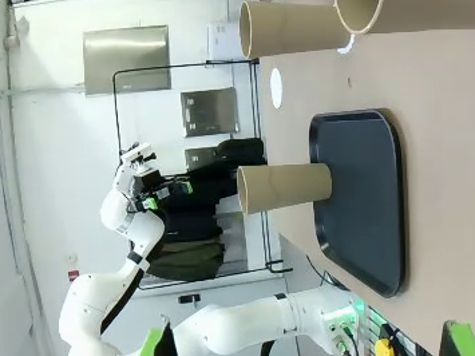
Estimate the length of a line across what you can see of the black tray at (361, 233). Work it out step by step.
Physical size ≈ 26.3 cm
Opposite edges: (353, 112), (364, 283)
Size in the image = √((364 − 353)² + (283 − 112)²) = 171 px
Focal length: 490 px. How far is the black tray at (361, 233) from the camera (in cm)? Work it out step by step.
Depth = focal length × physical size / size in the image = 490 × 26.3 / 171 = 75.4 cm
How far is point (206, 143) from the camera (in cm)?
453.0
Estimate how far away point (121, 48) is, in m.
4.209
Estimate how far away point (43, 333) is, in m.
4.059
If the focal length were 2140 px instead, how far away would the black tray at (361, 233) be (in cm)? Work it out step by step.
Depth = focal length × physical size / size in the image = 2140 × 26.3 / 171 = 329.1 cm
